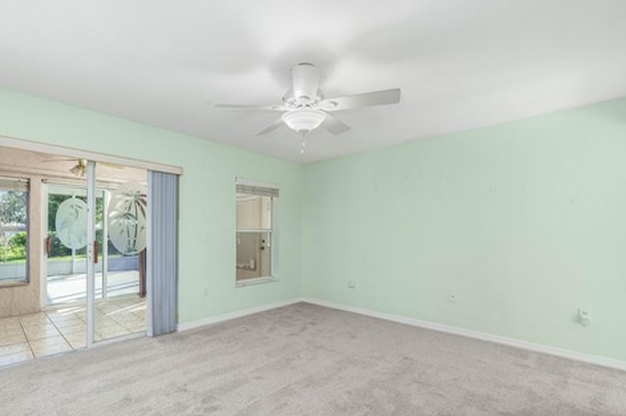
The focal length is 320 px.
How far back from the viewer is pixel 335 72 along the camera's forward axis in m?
2.61

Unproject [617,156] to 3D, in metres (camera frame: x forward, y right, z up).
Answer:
(3.44, 2.77, 0.45)

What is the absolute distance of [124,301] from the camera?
5.15 metres

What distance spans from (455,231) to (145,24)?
3900 mm

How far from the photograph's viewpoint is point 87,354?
9.58 feet

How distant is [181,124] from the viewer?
369 cm

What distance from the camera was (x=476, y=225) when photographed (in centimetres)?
415

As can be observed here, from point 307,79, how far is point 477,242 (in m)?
2.96

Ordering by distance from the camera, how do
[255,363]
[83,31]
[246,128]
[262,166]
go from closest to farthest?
[83,31] → [255,363] → [246,128] → [262,166]

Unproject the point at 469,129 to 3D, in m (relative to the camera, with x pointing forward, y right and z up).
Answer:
(4.24, 1.83, 0.91)

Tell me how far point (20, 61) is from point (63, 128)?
0.86 metres

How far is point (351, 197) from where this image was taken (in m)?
5.27

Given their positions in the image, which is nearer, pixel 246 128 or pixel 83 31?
pixel 83 31

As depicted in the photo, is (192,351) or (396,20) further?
(192,351)

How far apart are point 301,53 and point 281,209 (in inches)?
135

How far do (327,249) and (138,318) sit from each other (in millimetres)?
3122

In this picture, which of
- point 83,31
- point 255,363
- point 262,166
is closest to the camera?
point 83,31

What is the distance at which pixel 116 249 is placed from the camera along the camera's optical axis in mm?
4072

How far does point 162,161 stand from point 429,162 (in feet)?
11.3

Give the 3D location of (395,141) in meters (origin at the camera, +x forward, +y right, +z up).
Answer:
(4.67, 1.07, 0.88)

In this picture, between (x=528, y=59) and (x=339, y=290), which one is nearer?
(x=528, y=59)

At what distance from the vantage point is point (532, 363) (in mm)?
3285

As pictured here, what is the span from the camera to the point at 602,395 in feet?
8.91
